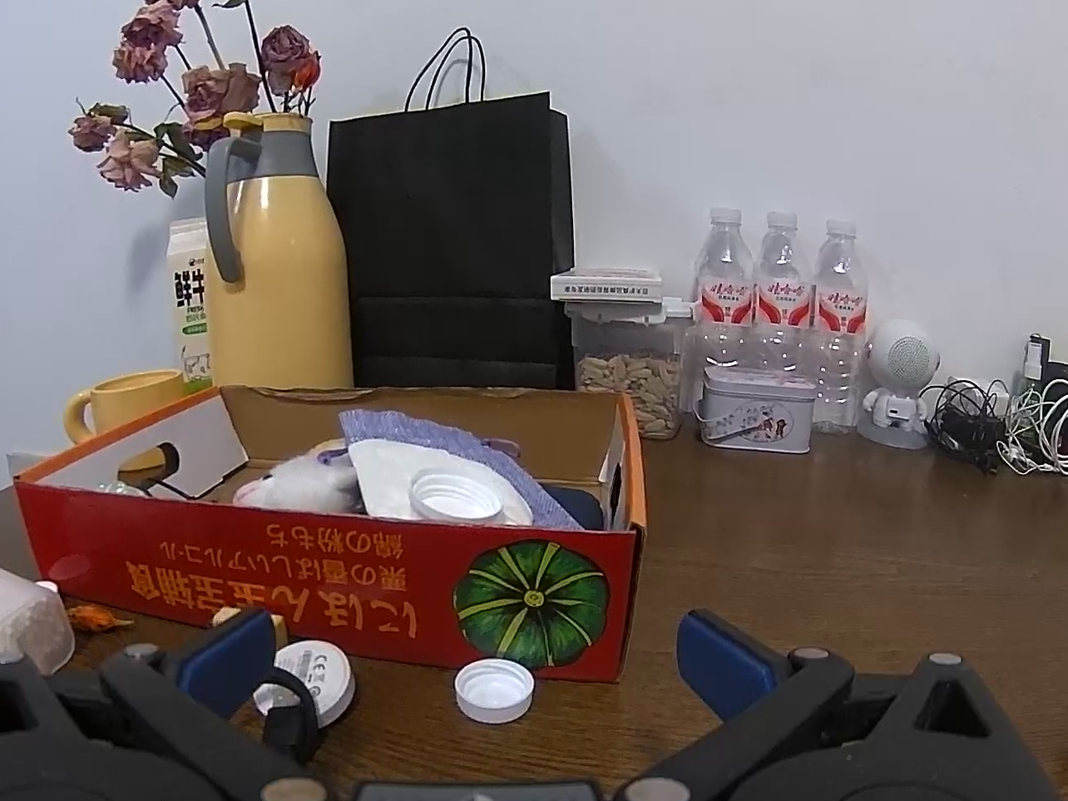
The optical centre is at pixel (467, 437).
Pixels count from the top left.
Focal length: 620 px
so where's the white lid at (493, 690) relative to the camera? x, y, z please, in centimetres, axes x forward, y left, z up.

(22.4, -0.6, -8.4)

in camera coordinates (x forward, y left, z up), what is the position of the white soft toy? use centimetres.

(28.9, 7.6, -0.6)

